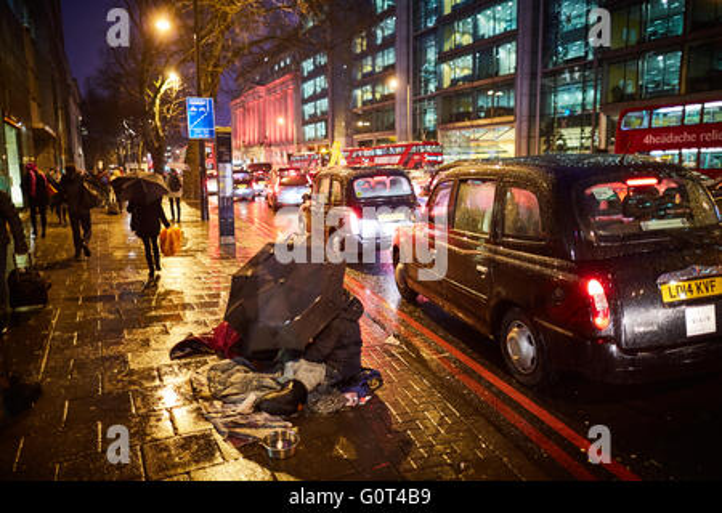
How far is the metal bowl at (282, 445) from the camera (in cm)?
353.0
